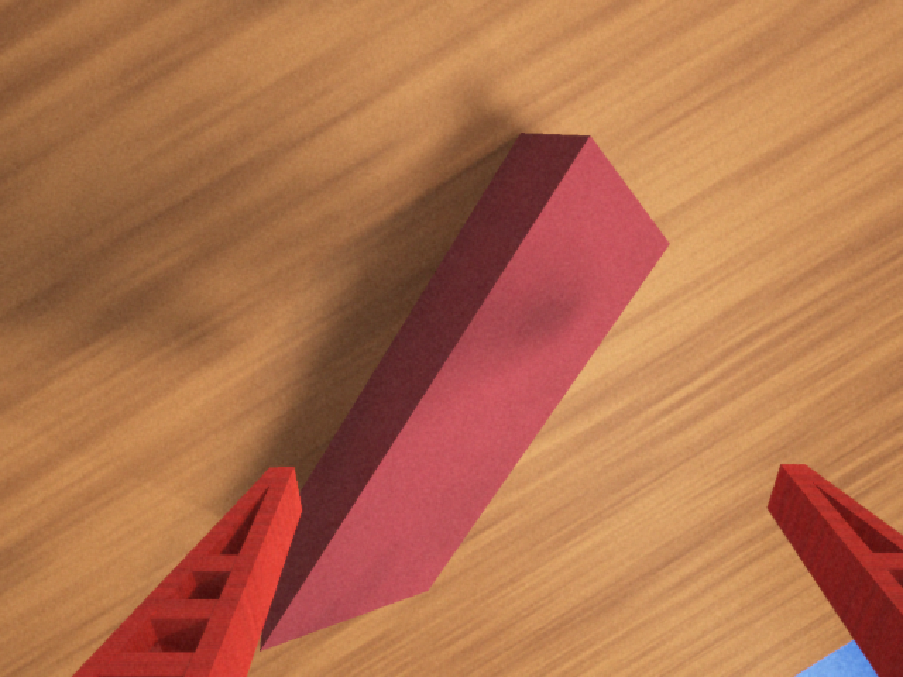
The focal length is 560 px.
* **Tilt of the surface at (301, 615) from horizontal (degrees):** 35
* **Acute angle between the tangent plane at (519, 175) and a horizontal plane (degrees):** 90
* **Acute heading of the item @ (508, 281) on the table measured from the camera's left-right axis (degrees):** 57
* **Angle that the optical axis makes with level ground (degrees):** 66
